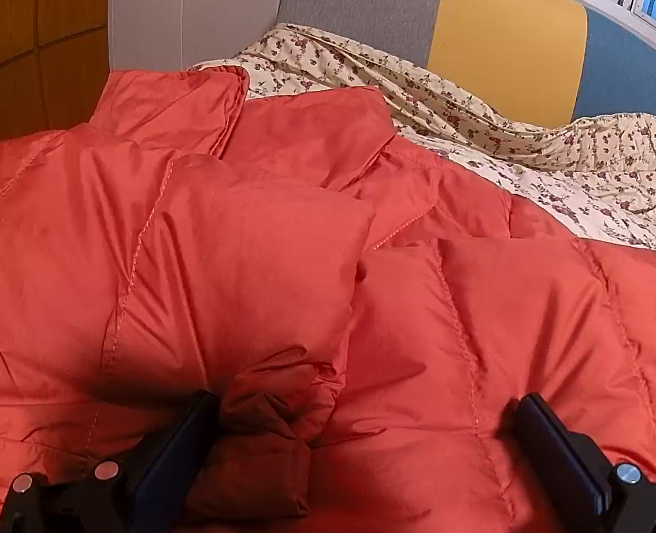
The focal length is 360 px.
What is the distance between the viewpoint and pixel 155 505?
61 millimetres

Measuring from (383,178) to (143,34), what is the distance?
150.4cm

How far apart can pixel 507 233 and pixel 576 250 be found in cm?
3.9

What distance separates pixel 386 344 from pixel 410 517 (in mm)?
53

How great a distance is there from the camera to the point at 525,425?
8.5 cm

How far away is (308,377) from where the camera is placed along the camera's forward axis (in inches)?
3.86

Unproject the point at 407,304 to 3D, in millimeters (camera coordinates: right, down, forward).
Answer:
(26, 12, 115)

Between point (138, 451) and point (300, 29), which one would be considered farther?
point (300, 29)

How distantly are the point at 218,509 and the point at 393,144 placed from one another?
7.97 inches

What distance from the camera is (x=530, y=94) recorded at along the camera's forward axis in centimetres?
65.4

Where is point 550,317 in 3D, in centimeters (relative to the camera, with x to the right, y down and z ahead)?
(7.9, 1.7, 10.8)

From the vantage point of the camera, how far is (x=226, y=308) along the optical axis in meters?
0.102

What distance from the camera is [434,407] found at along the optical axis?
0.095m

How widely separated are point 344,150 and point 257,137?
49 mm

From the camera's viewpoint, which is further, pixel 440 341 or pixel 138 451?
pixel 440 341

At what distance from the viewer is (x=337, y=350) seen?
106mm

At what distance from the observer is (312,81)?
29.00 inches

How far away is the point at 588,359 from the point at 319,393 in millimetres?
93

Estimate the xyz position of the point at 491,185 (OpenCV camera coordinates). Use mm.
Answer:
(97, -50, 194)

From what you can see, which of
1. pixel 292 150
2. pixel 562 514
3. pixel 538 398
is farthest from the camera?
pixel 292 150

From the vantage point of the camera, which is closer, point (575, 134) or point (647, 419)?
point (647, 419)

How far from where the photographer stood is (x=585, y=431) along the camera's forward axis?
0.082 m

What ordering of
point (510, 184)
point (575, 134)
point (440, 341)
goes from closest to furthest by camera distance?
1. point (440, 341)
2. point (510, 184)
3. point (575, 134)
